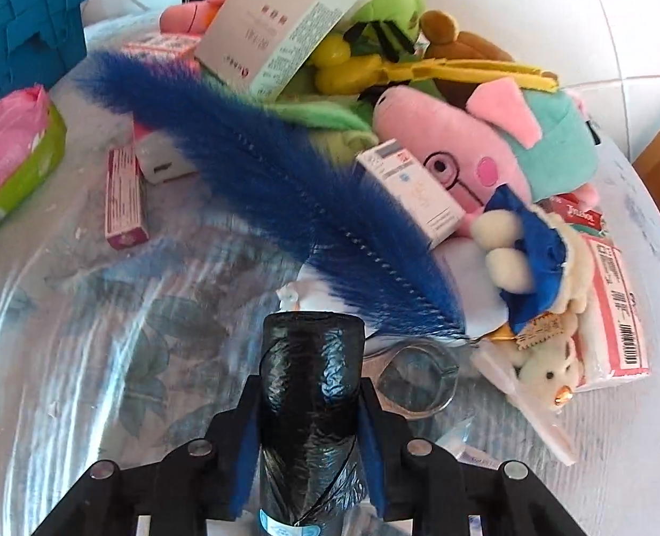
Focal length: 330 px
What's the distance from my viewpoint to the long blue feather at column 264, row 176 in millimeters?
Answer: Looks like 165 mm.
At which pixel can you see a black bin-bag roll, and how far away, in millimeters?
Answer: column 309, row 422, 93 mm
